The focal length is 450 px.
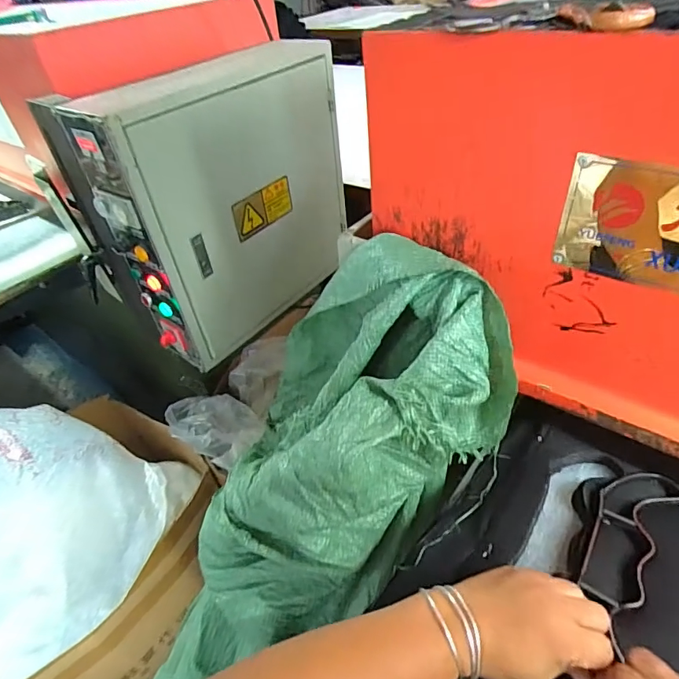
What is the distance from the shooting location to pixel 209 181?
77.3 cm

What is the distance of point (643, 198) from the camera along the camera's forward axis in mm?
356

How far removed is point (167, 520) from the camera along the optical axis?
3.290ft

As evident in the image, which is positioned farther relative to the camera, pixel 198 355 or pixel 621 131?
pixel 198 355

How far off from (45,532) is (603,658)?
879 millimetres

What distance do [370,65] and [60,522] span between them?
35.78 inches

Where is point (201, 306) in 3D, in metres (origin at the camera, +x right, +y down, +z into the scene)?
(-0.267, -0.065, 0.869)

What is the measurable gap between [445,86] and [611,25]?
127 millimetres

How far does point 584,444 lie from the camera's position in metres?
0.513

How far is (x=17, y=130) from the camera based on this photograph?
3.206 feet

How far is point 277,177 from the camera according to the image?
902mm

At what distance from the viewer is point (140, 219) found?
713 mm

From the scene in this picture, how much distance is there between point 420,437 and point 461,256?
20.6cm

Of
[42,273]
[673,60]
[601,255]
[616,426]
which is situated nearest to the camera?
[673,60]

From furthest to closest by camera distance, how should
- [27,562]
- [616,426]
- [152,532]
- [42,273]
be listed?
[42,273] → [152,532] → [27,562] → [616,426]

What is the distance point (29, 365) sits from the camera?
2.162m

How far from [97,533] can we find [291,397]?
1.509ft

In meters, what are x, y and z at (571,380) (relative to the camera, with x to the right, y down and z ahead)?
(0.253, 0.045, 0.488)

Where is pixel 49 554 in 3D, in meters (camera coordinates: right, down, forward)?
(-0.518, 0.384, 0.800)

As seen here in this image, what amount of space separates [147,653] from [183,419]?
542 millimetres

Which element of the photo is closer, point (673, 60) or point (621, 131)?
point (673, 60)

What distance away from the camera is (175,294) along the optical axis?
81.9 cm

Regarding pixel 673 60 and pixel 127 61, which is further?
pixel 127 61
